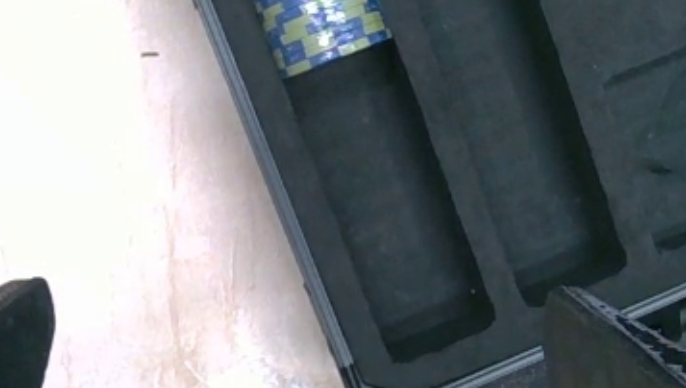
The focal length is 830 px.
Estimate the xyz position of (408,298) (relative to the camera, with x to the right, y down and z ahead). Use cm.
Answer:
(2.4, 3.9, 31.4)

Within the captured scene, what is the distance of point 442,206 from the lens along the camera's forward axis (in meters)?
0.30

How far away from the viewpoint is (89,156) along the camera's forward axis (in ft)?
1.05

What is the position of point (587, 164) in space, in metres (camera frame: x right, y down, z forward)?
(0.088, -0.011, 0.299)

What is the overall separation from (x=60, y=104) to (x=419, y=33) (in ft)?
0.46

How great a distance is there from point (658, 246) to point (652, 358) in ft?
0.73

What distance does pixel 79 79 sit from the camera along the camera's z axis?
0.32 m

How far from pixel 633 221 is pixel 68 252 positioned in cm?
21.4

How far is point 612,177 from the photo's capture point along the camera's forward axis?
0.973 ft

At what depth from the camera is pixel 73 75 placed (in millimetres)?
316

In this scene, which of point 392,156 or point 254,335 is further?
point 254,335

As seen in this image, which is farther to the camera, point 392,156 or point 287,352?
point 287,352

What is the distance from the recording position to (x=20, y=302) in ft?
0.43

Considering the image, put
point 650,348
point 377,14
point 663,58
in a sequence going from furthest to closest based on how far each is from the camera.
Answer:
point 663,58
point 377,14
point 650,348

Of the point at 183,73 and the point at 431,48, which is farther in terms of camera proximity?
the point at 183,73

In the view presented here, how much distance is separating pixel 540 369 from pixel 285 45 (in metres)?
0.18

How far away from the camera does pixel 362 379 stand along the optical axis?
0.29m

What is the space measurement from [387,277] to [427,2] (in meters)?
0.10

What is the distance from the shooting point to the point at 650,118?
308 millimetres

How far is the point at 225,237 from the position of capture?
0.33 meters

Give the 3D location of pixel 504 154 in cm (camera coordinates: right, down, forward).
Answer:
(6.0, -1.5, 31.0)

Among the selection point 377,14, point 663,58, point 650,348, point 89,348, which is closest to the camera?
point 650,348

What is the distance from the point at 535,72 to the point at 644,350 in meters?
0.21
